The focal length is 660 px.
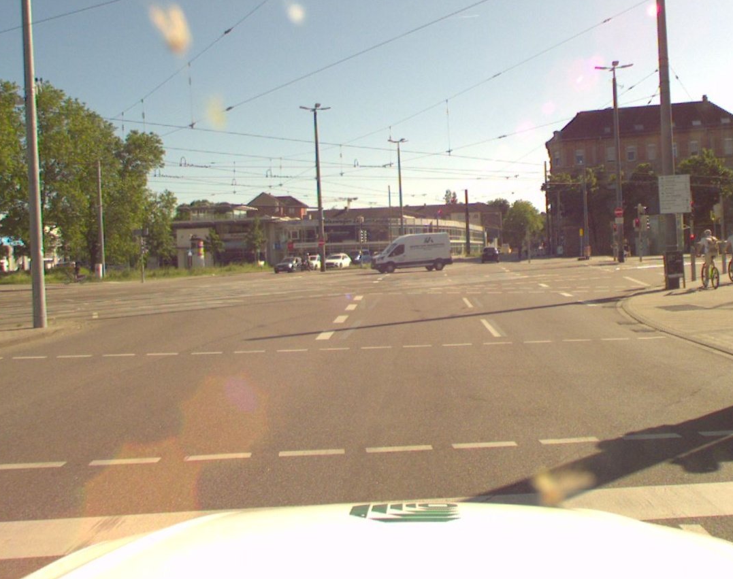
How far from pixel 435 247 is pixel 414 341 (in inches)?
1440

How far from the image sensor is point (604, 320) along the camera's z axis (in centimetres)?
1415

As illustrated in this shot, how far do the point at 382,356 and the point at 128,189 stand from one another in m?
69.0

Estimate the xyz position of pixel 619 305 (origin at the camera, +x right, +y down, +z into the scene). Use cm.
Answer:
(692, 40, 1769)

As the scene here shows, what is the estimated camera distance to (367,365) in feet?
30.2

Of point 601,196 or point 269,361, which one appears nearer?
point 269,361

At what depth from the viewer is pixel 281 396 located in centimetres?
725

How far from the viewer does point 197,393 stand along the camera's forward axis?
744 centimetres

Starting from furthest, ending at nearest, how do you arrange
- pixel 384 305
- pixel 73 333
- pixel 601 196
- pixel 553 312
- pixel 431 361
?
pixel 601 196
pixel 384 305
pixel 553 312
pixel 73 333
pixel 431 361

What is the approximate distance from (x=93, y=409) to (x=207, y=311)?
38.9 feet

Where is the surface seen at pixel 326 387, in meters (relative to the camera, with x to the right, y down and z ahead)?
(-0.44, 1.11, 7.77)

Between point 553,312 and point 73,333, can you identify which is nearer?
point 73,333

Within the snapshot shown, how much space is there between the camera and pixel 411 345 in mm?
11067

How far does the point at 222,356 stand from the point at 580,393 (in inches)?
221

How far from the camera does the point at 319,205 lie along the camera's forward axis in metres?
55.3

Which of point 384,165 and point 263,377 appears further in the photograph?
point 384,165

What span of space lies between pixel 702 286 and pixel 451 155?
12.0 m

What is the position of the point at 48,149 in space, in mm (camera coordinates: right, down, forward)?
(-29583, -13036, 62634)

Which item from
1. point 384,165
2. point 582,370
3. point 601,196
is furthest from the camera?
point 601,196

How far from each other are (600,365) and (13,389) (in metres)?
7.34

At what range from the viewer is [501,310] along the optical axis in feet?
55.3

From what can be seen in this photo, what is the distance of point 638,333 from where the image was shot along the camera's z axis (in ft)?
39.2

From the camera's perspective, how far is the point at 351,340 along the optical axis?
12.0m
